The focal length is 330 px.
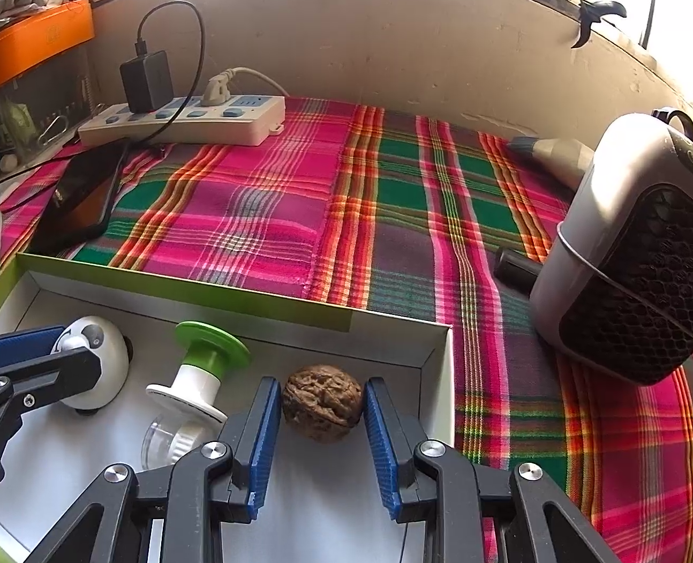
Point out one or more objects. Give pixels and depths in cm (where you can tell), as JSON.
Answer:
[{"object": "walnut", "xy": [323, 402], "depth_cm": 10.5}, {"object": "small grey heater", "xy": [642, 255]}]

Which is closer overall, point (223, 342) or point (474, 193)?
point (223, 342)

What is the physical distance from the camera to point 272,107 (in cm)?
27.6

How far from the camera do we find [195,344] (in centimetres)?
11.2

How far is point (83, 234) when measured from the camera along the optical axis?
0.18 m

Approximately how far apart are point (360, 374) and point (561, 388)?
111 mm

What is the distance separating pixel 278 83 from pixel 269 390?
40.6cm

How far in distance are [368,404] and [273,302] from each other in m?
0.05

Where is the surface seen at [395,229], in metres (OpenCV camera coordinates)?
(0.031, -0.033, 0.202)

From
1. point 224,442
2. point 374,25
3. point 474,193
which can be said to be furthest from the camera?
point 374,25

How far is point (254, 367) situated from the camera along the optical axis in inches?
5.28

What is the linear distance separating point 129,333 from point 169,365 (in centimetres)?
3.1

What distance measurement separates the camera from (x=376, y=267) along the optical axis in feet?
0.60

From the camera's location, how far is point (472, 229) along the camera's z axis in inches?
8.56

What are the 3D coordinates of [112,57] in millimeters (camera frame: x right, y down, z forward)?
(-348, -362, 323)

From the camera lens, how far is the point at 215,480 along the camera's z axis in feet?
0.21

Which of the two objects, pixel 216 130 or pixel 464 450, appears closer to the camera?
pixel 464 450

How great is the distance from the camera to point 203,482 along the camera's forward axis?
60 millimetres
